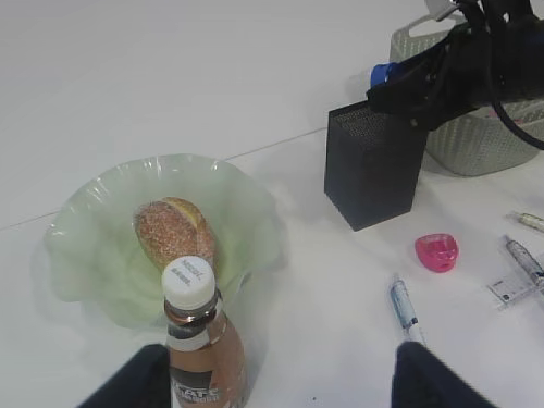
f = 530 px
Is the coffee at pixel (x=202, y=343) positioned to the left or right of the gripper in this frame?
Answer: left
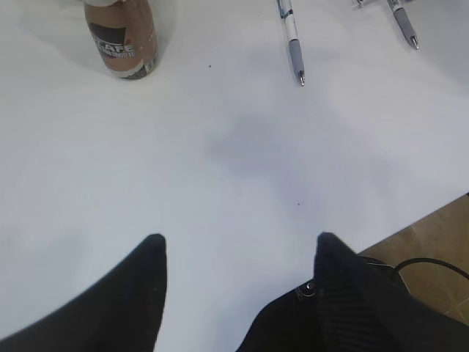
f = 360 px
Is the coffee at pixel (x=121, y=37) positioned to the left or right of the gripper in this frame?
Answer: left
